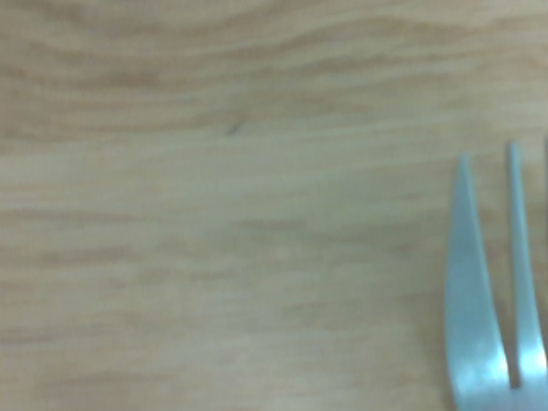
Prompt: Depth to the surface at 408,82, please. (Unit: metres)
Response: 0.140m

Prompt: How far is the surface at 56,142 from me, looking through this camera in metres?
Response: 0.145m

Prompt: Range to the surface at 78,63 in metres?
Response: 0.145m

